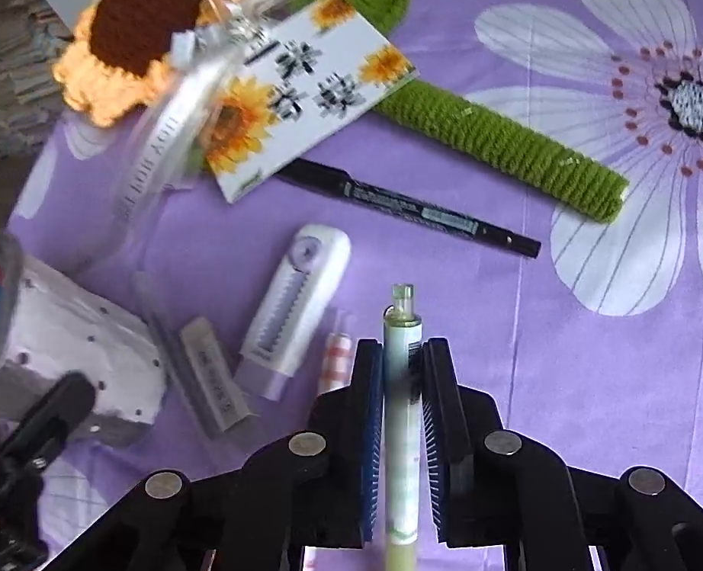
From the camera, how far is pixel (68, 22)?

63.6 centimeters

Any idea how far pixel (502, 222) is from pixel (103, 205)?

25.0 centimeters

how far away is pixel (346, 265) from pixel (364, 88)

8.6 centimeters

